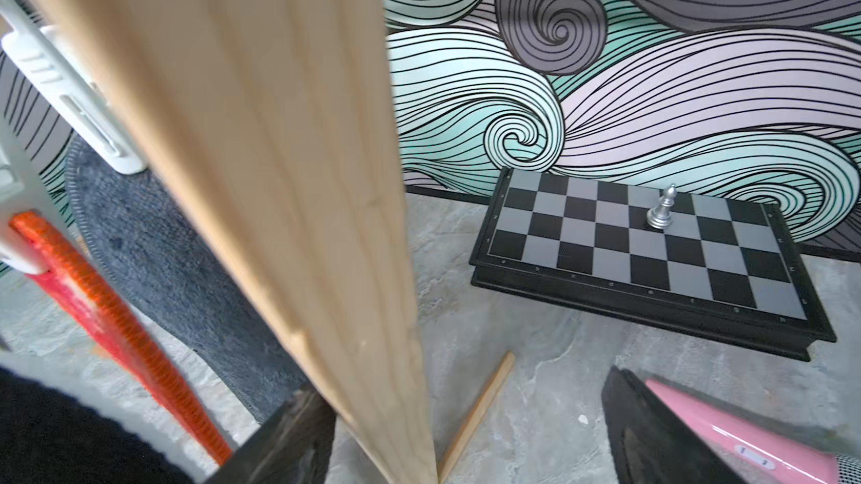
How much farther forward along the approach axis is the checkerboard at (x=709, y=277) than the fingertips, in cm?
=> 25.1
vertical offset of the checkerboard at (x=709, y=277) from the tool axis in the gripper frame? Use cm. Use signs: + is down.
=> 13.3
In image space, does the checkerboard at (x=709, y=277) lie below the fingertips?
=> no
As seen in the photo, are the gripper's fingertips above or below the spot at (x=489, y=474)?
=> above
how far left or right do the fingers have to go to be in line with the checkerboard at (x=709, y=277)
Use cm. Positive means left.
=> -26.5
